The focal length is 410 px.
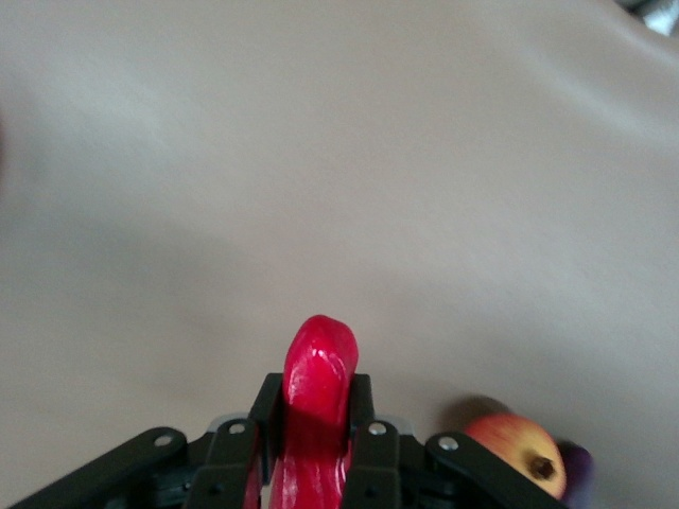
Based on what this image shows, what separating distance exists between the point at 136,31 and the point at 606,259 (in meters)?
0.439

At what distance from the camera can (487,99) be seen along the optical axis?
34.3cm

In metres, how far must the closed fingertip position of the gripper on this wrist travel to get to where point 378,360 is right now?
0.204

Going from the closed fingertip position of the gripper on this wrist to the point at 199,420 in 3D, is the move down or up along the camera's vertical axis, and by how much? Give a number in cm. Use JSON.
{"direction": "down", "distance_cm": 7.9}

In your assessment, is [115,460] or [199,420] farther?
[199,420]

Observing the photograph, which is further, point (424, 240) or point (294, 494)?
point (424, 240)

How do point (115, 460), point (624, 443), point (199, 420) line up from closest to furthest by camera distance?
1. point (115, 460)
2. point (199, 420)
3. point (624, 443)

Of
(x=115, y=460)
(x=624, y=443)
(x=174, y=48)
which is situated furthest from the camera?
(x=624, y=443)

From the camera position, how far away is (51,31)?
12.47 inches

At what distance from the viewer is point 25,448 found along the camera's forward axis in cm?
35.1

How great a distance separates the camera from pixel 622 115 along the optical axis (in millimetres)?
351

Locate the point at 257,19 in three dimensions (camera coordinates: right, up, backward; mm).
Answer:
(-68, 191, -325)

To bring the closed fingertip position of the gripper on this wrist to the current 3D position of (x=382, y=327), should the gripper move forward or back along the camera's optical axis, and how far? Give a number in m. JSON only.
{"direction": "forward", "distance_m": 0.195}

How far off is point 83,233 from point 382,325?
0.261 metres

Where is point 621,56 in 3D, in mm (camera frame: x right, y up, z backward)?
(236, 172, -346)

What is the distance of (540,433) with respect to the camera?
32.6 centimetres

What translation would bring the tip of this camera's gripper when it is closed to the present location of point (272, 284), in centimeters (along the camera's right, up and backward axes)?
(-5.0, 4.1, -18.5)

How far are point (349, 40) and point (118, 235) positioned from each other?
0.247 m

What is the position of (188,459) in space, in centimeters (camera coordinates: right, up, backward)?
(-4.2, -5.4, -11.0)

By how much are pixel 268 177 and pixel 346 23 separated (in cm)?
13.9

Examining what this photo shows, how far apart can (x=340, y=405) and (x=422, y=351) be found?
24.1 centimetres

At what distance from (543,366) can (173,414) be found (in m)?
0.333

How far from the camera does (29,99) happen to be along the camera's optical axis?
32.1cm

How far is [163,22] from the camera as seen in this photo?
32.1 centimetres

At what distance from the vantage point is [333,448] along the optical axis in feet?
0.438

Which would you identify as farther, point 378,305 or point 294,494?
point 378,305

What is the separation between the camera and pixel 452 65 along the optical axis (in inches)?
13.32
